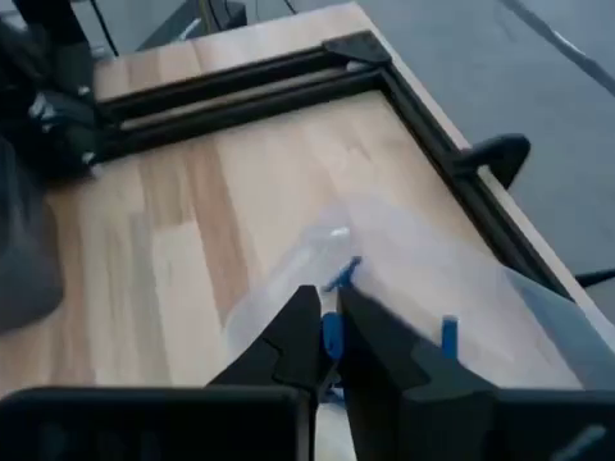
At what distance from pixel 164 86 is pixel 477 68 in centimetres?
169.6

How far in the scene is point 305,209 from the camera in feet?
1.252

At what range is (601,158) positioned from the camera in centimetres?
151.1

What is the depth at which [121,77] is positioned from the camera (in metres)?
0.503

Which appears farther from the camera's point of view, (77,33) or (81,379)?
(77,33)

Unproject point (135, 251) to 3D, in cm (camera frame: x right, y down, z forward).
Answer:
(-15.7, 1.9, 37.0)

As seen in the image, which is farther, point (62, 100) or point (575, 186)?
point (575, 186)

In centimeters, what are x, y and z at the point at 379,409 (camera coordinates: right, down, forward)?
(1.2, 2.9, 6.8)

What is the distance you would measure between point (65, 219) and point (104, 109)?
12.7cm

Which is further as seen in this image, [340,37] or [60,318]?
[340,37]

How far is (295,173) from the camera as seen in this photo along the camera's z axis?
41.1 centimetres

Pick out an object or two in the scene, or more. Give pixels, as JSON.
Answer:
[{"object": "blue razor", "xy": [329, 336]}]

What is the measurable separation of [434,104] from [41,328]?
0.424 meters

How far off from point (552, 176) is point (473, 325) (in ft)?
4.594

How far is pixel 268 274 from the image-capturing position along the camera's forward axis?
351 millimetres

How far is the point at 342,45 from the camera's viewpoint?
497mm

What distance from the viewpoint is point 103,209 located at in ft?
1.305

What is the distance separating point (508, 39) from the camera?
1933 millimetres
